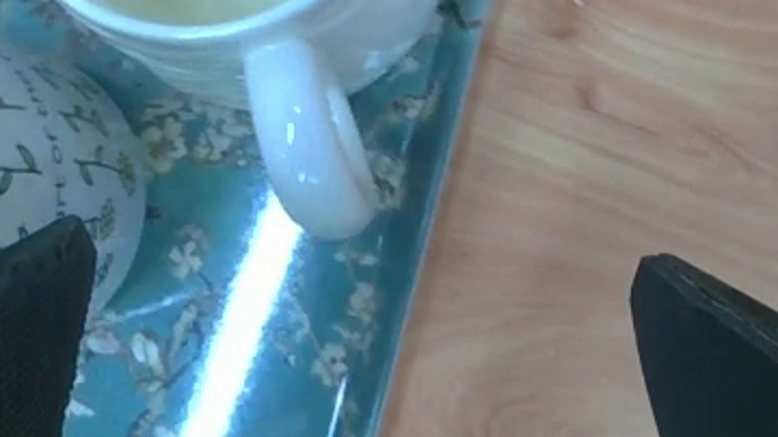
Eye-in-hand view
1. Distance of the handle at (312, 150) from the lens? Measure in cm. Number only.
19.4
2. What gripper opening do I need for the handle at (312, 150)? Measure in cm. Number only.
2.3
